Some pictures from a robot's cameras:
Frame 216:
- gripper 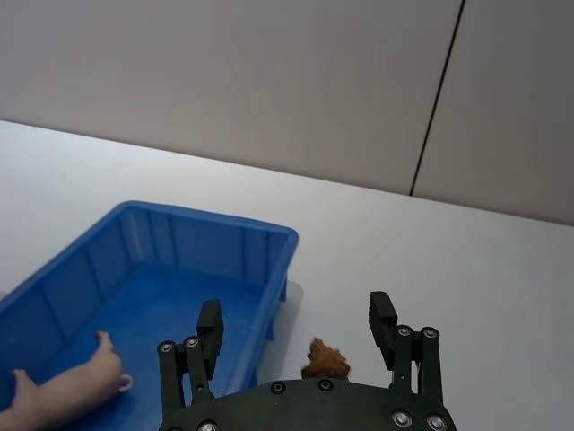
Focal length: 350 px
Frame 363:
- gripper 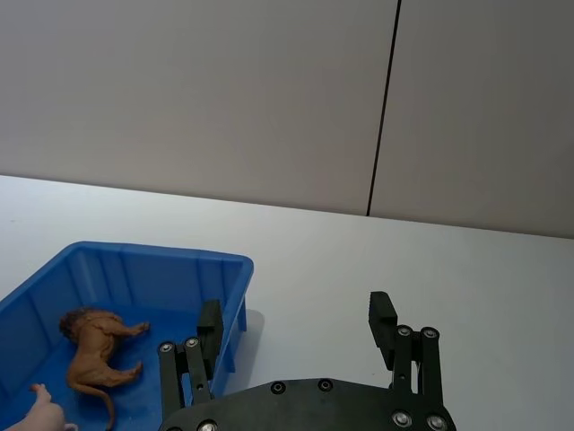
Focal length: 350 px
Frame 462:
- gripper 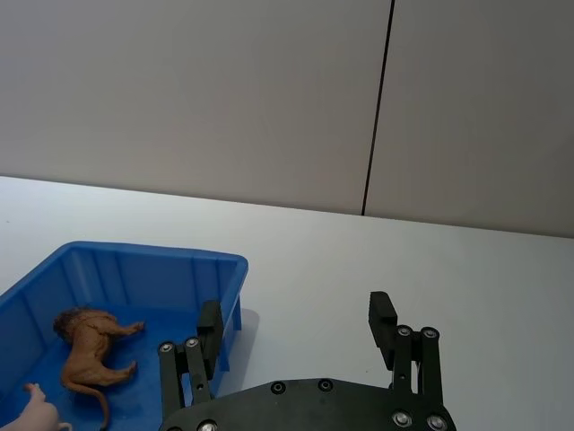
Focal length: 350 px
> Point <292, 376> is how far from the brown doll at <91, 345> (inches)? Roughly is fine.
7
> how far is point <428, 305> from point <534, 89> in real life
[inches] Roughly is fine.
12
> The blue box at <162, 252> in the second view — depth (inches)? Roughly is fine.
13
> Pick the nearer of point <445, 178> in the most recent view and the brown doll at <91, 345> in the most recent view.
brown doll at <91, 345> in the most recent view
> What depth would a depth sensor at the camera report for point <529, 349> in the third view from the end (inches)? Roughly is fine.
12
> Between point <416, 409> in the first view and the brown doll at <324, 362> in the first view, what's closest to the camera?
point <416, 409> in the first view
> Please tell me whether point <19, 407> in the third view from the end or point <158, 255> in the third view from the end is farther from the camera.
point <158, 255> in the third view from the end
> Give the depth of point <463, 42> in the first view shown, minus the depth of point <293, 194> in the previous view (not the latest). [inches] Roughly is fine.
-6
